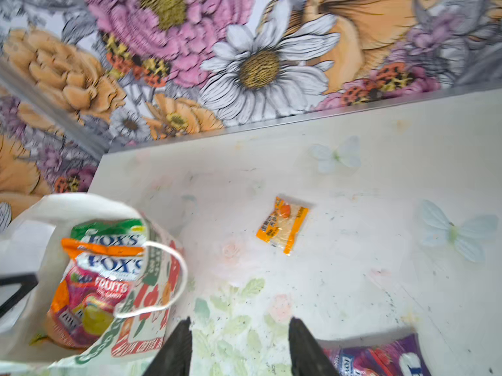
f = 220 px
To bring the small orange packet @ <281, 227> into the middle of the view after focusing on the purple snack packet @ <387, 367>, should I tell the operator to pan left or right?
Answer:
left
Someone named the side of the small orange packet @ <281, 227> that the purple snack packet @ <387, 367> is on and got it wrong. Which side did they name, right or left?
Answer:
left
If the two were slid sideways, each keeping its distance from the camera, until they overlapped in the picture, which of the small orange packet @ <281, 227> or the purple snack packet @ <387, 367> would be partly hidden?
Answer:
the small orange packet
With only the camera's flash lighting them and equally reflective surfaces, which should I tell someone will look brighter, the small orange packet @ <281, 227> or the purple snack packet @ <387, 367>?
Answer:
the purple snack packet
